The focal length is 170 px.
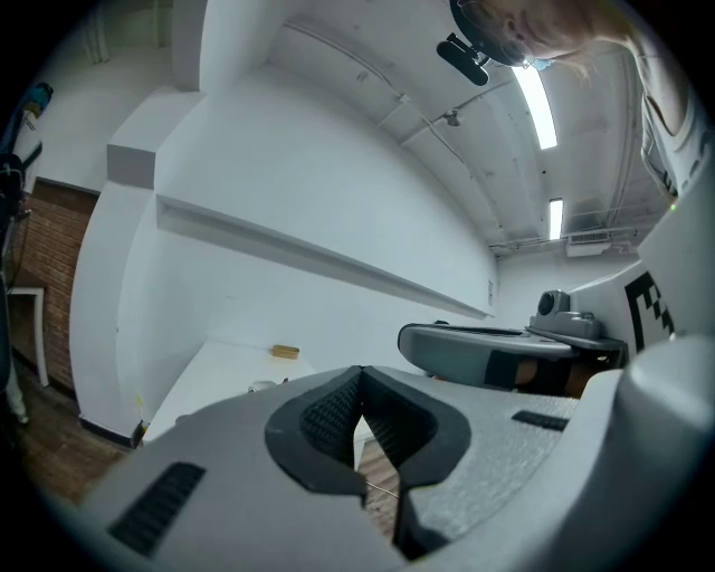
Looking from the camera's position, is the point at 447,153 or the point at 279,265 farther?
the point at 447,153

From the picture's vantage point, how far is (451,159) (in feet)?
5.754

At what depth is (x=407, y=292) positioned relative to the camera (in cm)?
177.1

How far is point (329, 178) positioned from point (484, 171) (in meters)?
2.407

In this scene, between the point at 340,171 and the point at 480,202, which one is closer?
the point at 340,171

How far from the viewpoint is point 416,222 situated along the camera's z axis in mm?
1709

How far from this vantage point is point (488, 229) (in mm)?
2919

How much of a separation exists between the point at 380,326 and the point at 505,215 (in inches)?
133.06

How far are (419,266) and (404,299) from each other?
1.257 feet

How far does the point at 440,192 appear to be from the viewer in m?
2.149

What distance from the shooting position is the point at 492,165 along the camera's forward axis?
1.767 meters

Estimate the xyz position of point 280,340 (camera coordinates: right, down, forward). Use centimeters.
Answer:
(-52.8, 37.9, 105.1)

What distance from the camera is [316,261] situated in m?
1.225

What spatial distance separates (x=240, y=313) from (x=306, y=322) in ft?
1.460

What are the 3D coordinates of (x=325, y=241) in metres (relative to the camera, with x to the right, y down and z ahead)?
(-0.225, -0.286, 1.106)

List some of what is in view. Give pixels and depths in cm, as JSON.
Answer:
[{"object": "small tan block", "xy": [287, 350], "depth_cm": 102.0}]

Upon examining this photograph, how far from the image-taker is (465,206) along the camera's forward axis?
2523 millimetres

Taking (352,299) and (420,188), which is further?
(420,188)
